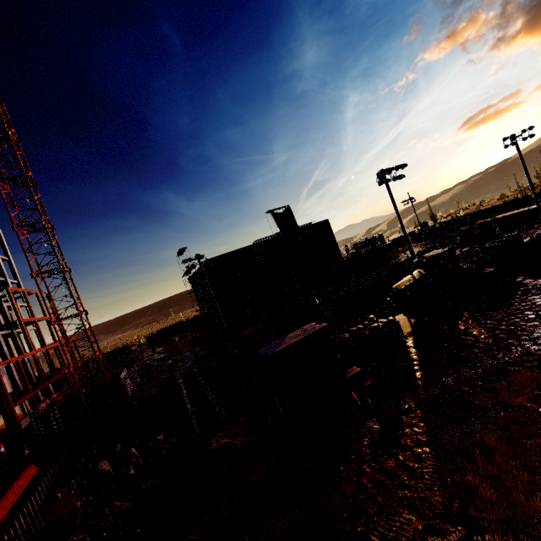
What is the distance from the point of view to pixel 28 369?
121ft

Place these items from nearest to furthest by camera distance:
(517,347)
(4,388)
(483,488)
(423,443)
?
(483,488) → (423,443) → (517,347) → (4,388)

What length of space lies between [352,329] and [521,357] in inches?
339

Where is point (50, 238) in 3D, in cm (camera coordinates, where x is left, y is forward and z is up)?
(2239, 2750, 322)

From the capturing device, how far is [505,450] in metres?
7.57

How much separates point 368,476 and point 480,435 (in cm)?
373

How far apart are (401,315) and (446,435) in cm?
1323

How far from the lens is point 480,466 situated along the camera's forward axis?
742cm

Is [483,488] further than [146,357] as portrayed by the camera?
No

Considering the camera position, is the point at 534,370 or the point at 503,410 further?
the point at 534,370

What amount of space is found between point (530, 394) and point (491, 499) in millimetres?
4520

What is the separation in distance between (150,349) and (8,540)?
48.7 m

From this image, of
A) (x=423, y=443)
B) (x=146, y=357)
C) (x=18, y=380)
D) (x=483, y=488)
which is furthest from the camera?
(x=146, y=357)

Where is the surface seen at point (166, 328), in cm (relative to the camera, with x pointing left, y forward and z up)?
(2454, 6359, -1361)

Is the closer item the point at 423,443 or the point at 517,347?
the point at 423,443

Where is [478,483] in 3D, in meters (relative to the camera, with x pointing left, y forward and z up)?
(-5.40, 7.04, -5.56)

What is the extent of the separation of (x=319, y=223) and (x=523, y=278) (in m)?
33.4

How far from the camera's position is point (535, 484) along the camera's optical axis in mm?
6637

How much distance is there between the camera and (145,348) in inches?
2403

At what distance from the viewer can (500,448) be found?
7.79 m

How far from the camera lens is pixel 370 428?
1051cm

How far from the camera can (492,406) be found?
945cm

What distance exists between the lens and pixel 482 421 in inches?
354
